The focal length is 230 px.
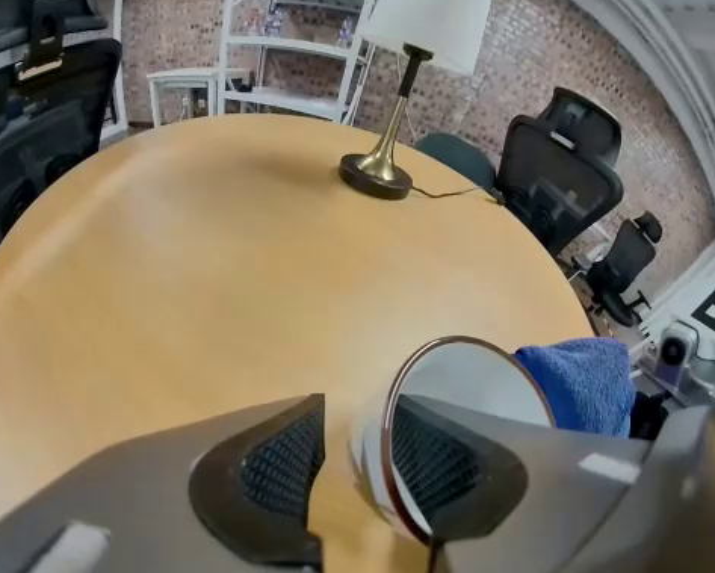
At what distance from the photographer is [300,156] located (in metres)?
0.38

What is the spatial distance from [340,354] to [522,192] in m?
1.01

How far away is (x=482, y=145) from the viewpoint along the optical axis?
1759 mm

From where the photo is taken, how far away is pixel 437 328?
21.4 cm

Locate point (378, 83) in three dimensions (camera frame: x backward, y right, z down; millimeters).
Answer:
(-1562, 181, -1723)

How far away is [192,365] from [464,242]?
1.219 feet

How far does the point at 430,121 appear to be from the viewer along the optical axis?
1720 millimetres

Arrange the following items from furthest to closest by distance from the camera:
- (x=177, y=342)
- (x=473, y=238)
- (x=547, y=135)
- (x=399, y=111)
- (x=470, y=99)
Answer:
(x=470, y=99) > (x=547, y=135) > (x=473, y=238) > (x=399, y=111) > (x=177, y=342)

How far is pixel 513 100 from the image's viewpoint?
55.03 inches

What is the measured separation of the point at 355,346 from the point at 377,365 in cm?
2.2

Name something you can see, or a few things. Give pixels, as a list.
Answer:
- cloth (579, 380)
- white mug (475, 393)

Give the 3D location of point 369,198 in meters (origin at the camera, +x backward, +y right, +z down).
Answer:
(-0.337, 0.019, -0.135)

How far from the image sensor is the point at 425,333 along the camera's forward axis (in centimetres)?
20.7

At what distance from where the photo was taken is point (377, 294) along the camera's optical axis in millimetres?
220

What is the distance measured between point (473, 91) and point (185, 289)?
2365 mm

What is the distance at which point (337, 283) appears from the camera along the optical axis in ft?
0.70

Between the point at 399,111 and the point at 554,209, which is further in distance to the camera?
the point at 554,209

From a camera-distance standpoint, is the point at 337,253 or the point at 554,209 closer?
the point at 337,253
